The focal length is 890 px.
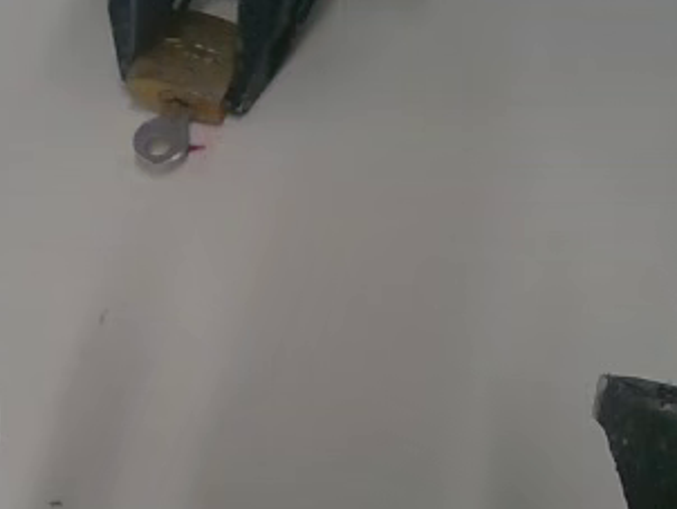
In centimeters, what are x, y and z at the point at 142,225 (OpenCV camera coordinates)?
(-4.3, -0.6, 19.2)

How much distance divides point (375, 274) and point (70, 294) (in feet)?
0.210

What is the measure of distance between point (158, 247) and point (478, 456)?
0.080 metres

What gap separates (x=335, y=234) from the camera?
0.188 metres

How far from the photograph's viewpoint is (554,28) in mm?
218

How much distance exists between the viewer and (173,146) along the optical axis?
20.2 centimetres

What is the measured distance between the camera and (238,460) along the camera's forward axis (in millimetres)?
161

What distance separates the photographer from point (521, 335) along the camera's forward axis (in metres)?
0.173

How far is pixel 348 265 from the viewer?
0.184 metres

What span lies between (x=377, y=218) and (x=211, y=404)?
5.3 cm

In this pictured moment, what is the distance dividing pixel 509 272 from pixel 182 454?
0.074 meters

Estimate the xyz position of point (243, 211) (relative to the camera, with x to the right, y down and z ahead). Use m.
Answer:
(-0.021, -0.009, 0.193)

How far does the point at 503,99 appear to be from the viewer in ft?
0.674

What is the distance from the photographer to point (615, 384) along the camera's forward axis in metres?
0.105

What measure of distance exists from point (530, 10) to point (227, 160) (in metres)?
0.081

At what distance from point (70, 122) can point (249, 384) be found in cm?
8.5

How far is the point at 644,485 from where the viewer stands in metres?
0.096

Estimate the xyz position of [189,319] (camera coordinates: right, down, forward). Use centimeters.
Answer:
(-3.1, 1.3, 17.8)
